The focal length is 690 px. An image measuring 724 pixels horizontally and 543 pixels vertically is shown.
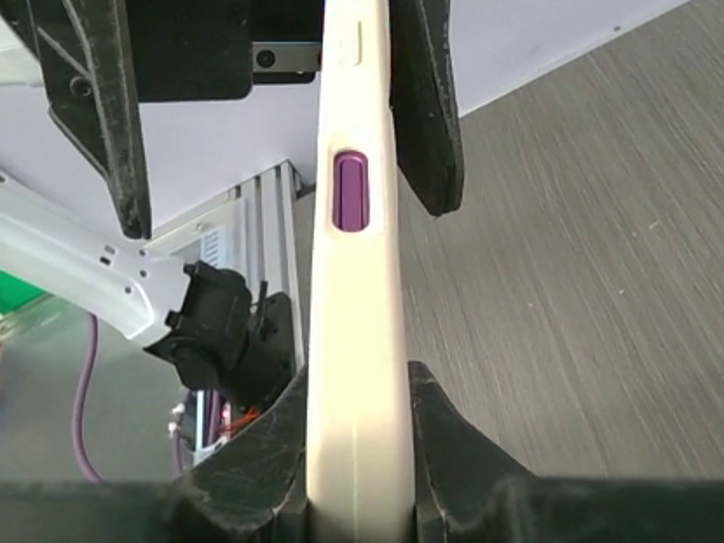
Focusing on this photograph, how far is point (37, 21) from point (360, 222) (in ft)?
0.461

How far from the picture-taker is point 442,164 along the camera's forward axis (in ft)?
0.548

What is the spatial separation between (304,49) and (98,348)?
69.4 cm

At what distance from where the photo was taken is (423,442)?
94mm

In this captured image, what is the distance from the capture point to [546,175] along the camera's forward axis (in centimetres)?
63.7

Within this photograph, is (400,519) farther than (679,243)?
No

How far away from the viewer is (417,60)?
0.171m

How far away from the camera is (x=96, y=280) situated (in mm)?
503

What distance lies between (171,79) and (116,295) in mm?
332

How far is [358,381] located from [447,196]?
0.310ft

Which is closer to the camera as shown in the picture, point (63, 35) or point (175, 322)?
point (63, 35)

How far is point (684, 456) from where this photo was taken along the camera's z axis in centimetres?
43.7

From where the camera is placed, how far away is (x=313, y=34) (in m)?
0.228

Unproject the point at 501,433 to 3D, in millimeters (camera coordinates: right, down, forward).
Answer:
(106, 123, 511)

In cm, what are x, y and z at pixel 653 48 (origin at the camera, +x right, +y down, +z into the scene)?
(28.5, -21.8, 66.2)

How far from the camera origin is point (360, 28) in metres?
0.129

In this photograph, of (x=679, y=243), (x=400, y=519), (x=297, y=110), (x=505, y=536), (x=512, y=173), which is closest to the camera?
(x=505, y=536)

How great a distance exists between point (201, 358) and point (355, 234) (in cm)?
47.5

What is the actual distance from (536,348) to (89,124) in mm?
418

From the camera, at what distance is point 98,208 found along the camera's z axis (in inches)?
34.01

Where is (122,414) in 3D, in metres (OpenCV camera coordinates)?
(-0.257, 0.154, 0.737)

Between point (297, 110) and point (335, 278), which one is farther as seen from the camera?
point (297, 110)

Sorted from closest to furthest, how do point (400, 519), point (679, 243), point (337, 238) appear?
point (400, 519) → point (337, 238) → point (679, 243)
